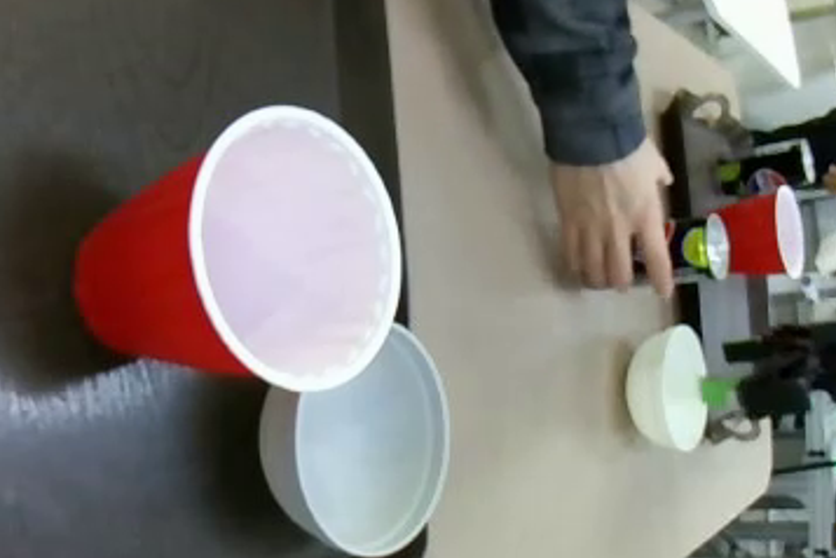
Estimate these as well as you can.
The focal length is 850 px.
1. With the gripper camera view in mind, would the cup @ (256, 263) be narrower than 22 cm? Return a boolean.
true
2. With the white bowl @ (354, 453) as the fixed target, is the cup @ (256, 263) moved down or up in the image?
down
3. which way must the cup @ (256, 263) travel sideways to end up centred in the photo?
right
